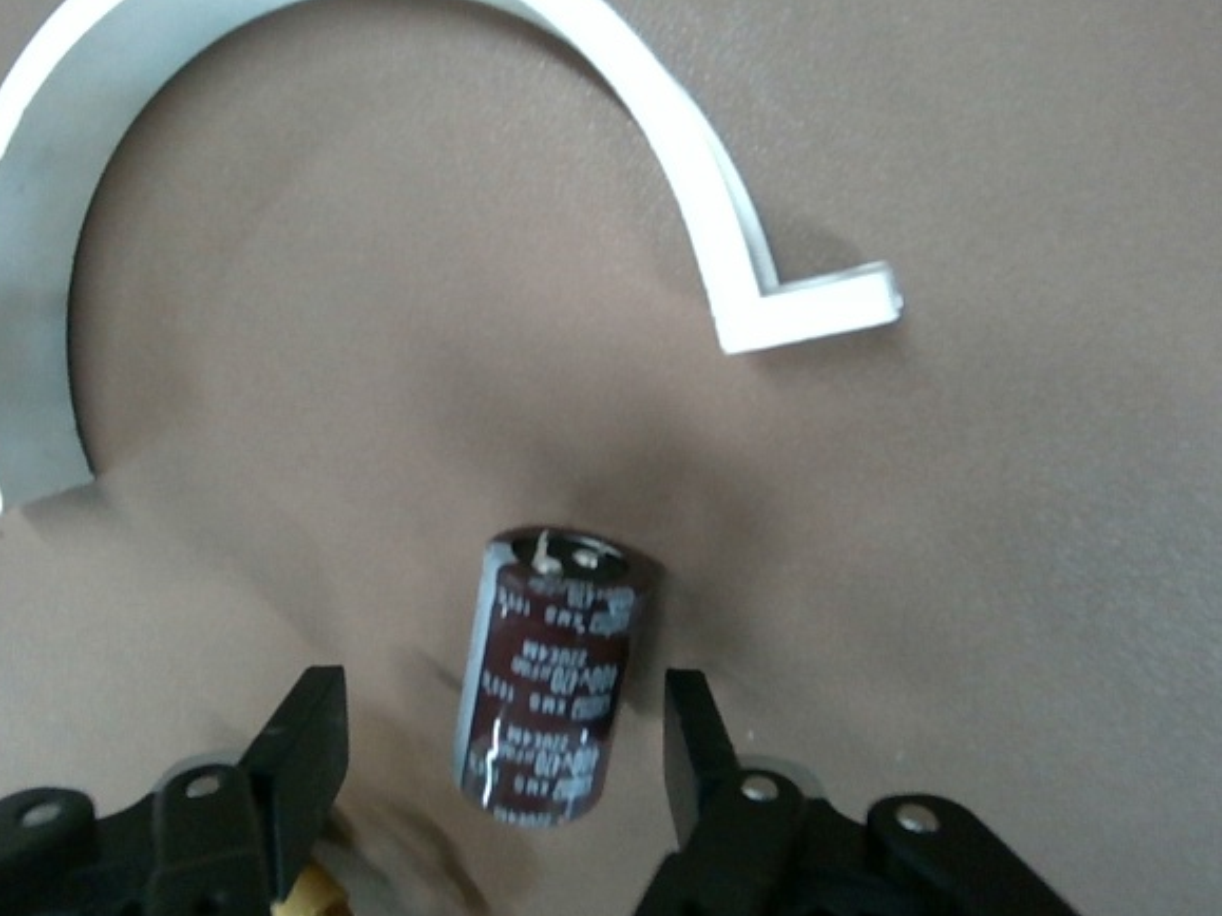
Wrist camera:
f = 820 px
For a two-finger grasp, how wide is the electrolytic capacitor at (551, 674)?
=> 2.7 cm
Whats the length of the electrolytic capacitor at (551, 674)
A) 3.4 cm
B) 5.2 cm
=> B
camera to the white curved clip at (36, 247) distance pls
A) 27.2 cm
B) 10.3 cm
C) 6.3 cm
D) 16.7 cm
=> D
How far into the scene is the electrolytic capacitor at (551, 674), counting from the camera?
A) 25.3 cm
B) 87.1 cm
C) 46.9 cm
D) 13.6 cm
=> D
